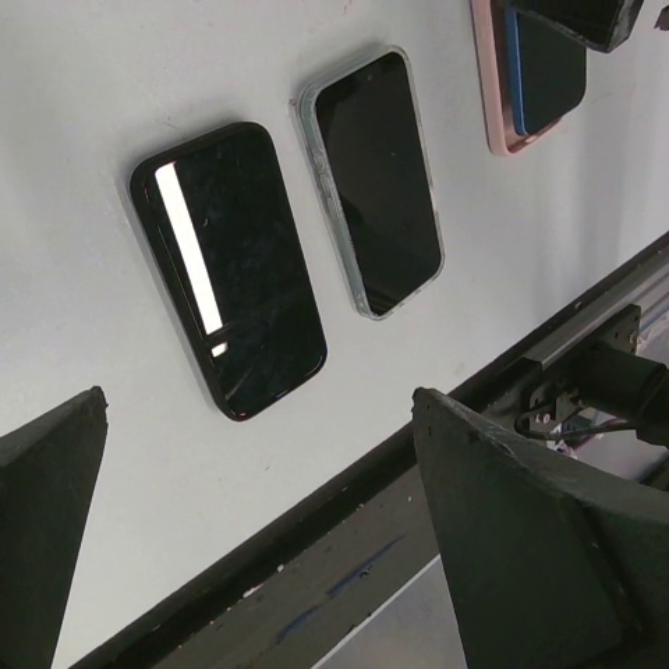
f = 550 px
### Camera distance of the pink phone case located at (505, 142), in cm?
38

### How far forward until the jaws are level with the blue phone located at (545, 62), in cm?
29

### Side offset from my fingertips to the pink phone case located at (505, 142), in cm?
right 17

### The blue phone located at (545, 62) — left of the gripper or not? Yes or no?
no

